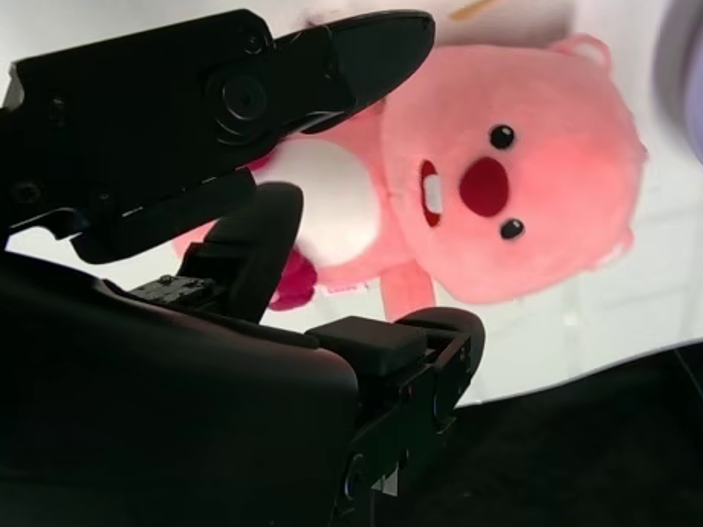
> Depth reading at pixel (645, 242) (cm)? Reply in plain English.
Around 38.3 cm.
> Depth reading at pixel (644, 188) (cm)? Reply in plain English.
About 34.7 cm from the camera.
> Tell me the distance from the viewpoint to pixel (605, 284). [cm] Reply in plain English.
Close to 41.4 cm.
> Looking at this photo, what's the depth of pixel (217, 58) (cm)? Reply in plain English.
I'd estimate 8.5 cm.
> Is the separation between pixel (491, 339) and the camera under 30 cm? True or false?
false
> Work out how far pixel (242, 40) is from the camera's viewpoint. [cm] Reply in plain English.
It's about 8.8 cm away.
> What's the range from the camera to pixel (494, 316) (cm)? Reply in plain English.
Approximately 43.6 cm.
